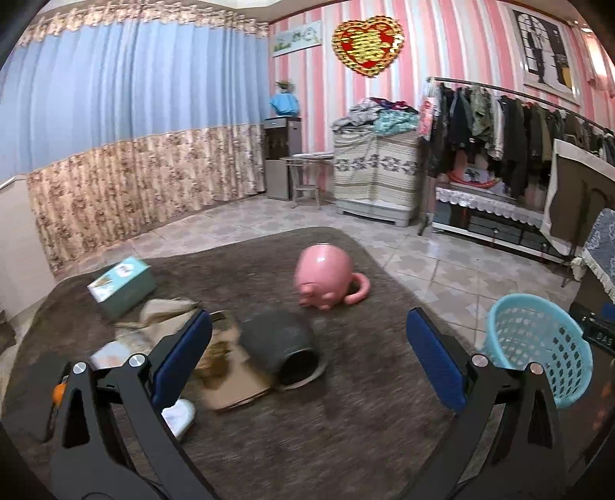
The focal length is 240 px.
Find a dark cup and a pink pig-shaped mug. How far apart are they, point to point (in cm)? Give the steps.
Dark cup: at (280, 346), depth ~ 19.8 cm
Pink pig-shaped mug: at (327, 277), depth ~ 30.9 cm
Gap across the image ~ 7.0 cm
Depth gap = 30.9 - 19.8 = 11.1 cm
Distance = sqrt(gap across the image**2 + depth gap**2) = sqrt(7.0**2 + 11.1**2) = 13.1 cm
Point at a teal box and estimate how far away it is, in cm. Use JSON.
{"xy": [123, 284], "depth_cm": 29.1}
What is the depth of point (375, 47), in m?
1.81
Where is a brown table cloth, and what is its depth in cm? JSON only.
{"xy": [346, 442], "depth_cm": 15.3}
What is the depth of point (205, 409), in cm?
17.9
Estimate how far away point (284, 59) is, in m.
2.45
